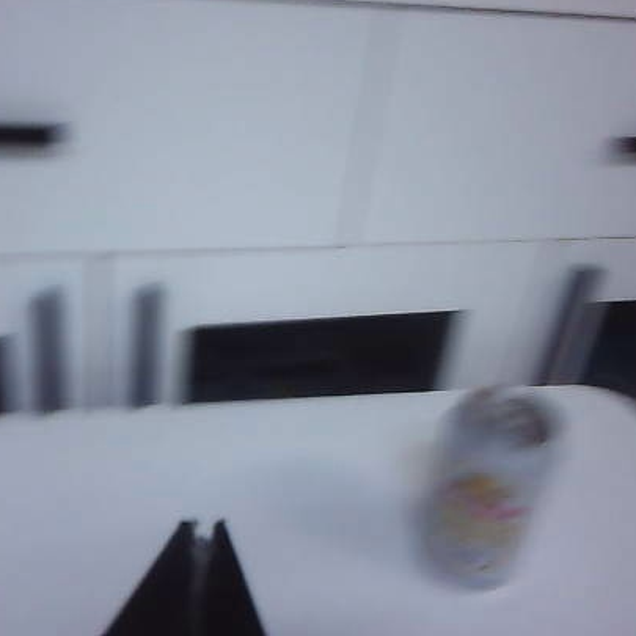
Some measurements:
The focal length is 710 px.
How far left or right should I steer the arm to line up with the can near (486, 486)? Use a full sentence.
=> The left/right displacement of the can near (486, 486) relative to the tool tip is 5.1 inches to the right.
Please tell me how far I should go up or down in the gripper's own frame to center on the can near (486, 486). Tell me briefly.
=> It's 9.0 inches down in the gripper's frame.
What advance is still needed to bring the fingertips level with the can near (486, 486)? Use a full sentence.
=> The approach depth from the fingertips to the can near (486, 486) is about 9.1 inches.
